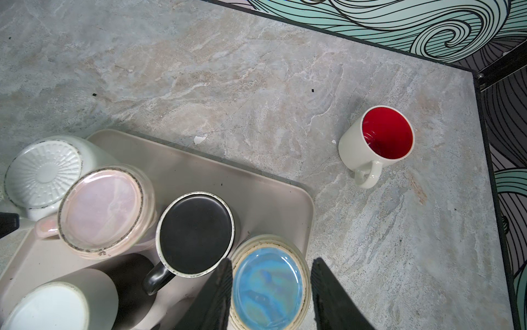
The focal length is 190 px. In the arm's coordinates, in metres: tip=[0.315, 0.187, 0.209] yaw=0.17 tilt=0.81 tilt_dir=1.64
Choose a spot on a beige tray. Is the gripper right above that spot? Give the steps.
Beige tray: pixel (271, 206)
Going straight down, the gripper lands at: (260, 252)
Gap right in the picture ~ 0.025 m
Gap up in the picture ~ 0.056 m
Picture right, in the arm's axes = (cos(yaw), sin(yaw)) = (cos(0.17), sin(0.17)) = (0.986, 0.169)
Picture up, in the arm's axes = (-sin(yaw), cos(yaw)) = (-0.169, 0.986)
Move = gap right * picture right + gap up * picture up = 0.025 * (0.986, 0.169) + 0.056 * (-0.169, 0.986) = (0.015, 0.059) m
Target = tip + move = (0.315, 0.187) + (0.015, 0.059) = (0.330, 0.246) m
Length of the move = sqrt(0.015**2 + 0.059**2) = 0.061 m
Lined up (within 0.02 m)? 0.061 >= 0.02, so no
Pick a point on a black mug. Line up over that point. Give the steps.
Black mug: pixel (195, 234)
Going straight down, the gripper lands at: (260, 252)
Gap right in the picture ~ -0.068 m
Gap up in the picture ~ 0.015 m
Picture right, in the arm's axes = (cos(yaw), sin(yaw)) = (cos(0.17), sin(0.17)) = (0.986, 0.169)
Picture up, in the arm's axes = (-sin(yaw), cos(yaw)) = (-0.169, 0.986)
Move = gap right * picture right + gap up * picture up = -0.068 * (0.986, 0.169) + 0.015 * (-0.169, 0.986) = (-0.070, 0.003) m
Target = tip + move = (0.315, 0.187) + (-0.070, 0.003) = (0.245, 0.190) m
Length of the move = sqrt((-0.070)**2 + 0.003**2) = 0.070 m
Lined up already (within 0.02 m)? 0.070 >= 0.02, so no
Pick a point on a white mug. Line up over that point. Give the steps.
White mug: pixel (377, 141)
Going straight down, the gripper lands at: (260, 252)
Gap right in the picture ~ 0.214 m
Gap up in the picture ~ 0.163 m
Picture right, in the arm's axes = (cos(yaw), sin(yaw)) = (cos(0.17), sin(0.17)) = (0.986, 0.169)
Picture up, in the arm's axes = (-sin(yaw), cos(yaw)) = (-0.169, 0.986)
Move = gap right * picture right + gap up * picture up = 0.214 * (0.986, 0.169) + 0.163 * (-0.169, 0.986) = (0.183, 0.197) m
Target = tip + move = (0.315, 0.187) + (0.183, 0.197) = (0.498, 0.384) m
Length of the move = sqrt(0.183**2 + 0.197**2) = 0.269 m
Lined up already (within 0.02 m)? 0.269 >= 0.02, so no
